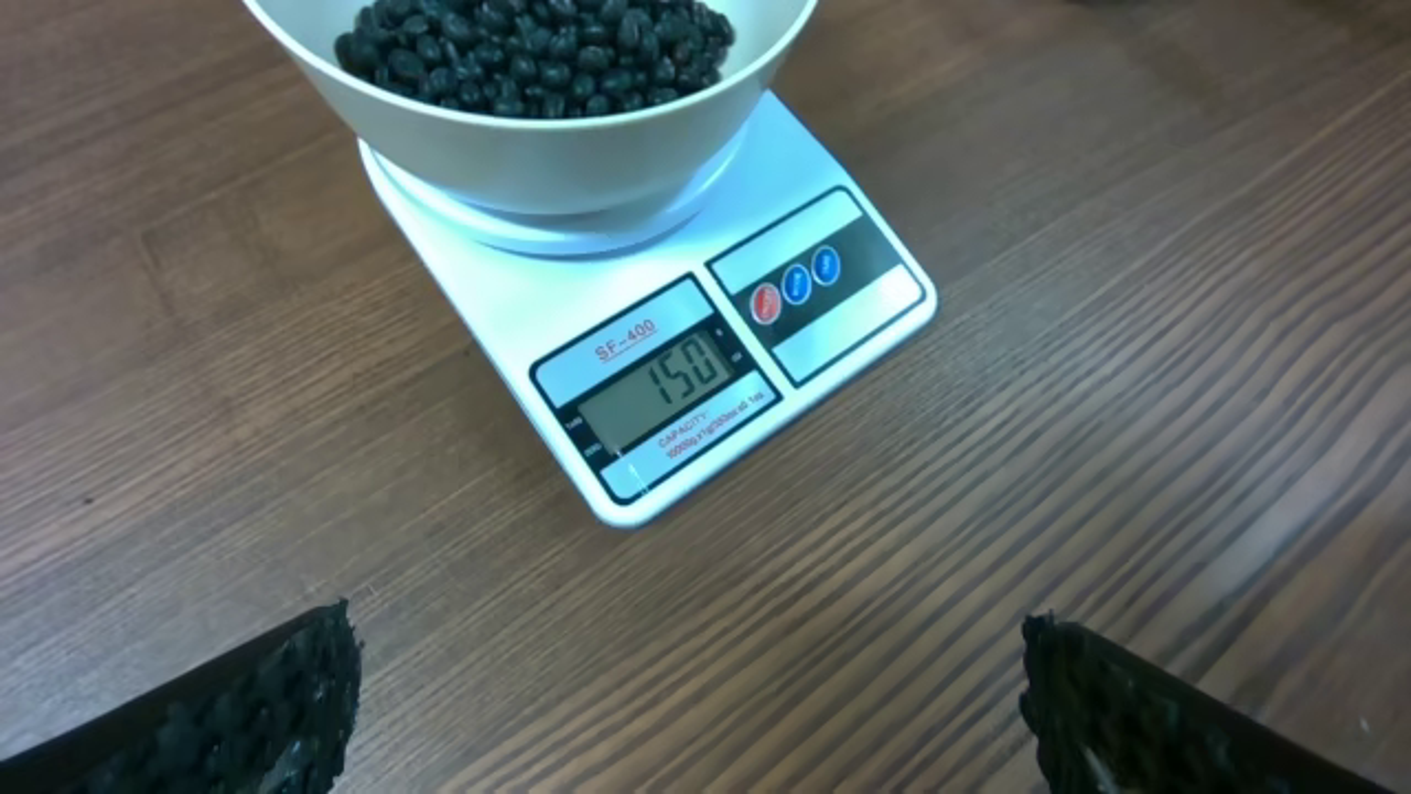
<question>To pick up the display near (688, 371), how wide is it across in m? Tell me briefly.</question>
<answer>About 0.021m across.</answer>
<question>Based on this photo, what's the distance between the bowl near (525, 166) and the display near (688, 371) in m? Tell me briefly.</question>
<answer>About 0.088m apart.</answer>
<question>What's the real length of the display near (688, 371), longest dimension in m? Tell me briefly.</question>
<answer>Maybe 0.050m.</answer>
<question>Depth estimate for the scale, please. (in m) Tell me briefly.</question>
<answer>Around 0.247m.</answer>
